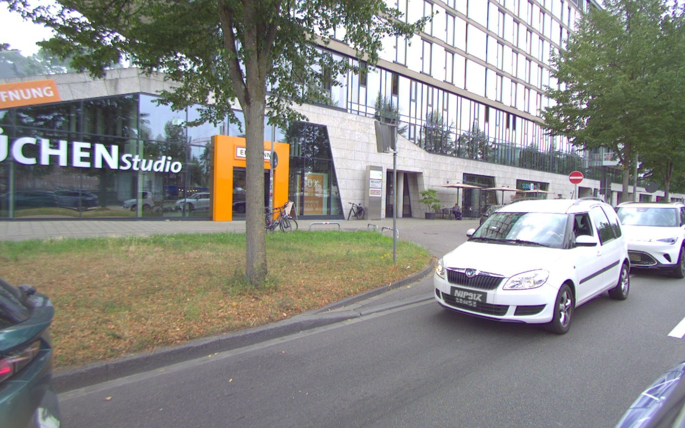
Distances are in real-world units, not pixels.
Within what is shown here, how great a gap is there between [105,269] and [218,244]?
3.35m

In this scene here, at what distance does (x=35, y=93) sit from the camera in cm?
1433

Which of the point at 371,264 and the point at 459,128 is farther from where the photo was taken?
the point at 459,128

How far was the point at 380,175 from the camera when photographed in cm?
2485

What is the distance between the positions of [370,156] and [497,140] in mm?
17068

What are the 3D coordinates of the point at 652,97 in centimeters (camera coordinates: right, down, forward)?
(1258, -455, 1536)

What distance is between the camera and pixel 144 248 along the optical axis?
30.1ft

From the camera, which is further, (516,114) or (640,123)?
(516,114)

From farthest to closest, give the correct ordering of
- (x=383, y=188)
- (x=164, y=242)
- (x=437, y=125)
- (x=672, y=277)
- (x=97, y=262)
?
(x=437, y=125)
(x=383, y=188)
(x=164, y=242)
(x=672, y=277)
(x=97, y=262)

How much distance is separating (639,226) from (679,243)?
2.61ft

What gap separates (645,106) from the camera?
56.2ft

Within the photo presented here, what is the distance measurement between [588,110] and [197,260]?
17646mm

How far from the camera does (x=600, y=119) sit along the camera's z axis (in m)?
17.6

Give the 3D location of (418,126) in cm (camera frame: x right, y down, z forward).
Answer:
(597, -663, 2989)

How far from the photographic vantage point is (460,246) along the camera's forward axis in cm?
541

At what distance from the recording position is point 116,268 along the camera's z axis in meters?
6.78

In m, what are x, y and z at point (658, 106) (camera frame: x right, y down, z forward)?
(13.50, -4.43, 16.16)

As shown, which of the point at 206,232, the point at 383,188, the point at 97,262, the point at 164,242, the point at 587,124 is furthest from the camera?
the point at 383,188

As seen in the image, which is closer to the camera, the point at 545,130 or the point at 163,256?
the point at 163,256

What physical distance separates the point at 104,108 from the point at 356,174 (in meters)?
17.2

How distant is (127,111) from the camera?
25.0 m

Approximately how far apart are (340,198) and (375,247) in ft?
42.9

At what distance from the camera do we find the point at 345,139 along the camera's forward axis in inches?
938
